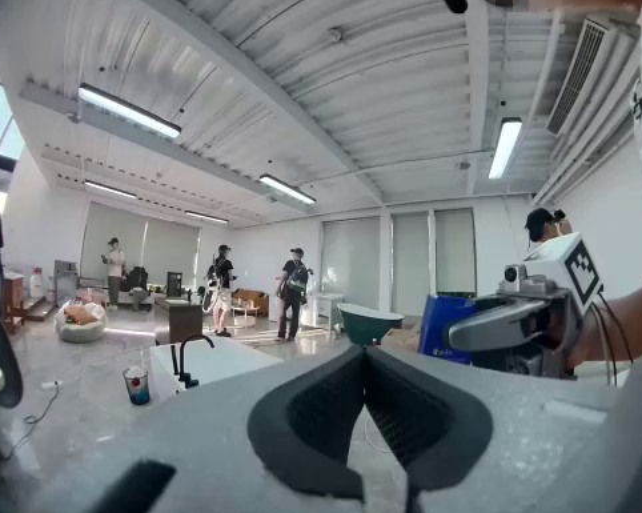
As the crow flies, the bathtub at (224, 363) to the spot at (261, 347) is 1.9 m.
The additional distance from the camera to the spot at (261, 347), beyond the bathtub at (224, 363), is 1.8 m.
The camera sees the spot at (345, 196) at a depth of 4.2 m.
The distance from the camera to the spot at (309, 248) comes out to 5.1 m.
Between the spot at (259, 291) and the spot at (264, 201), the one more in the foreground is the spot at (264, 201).
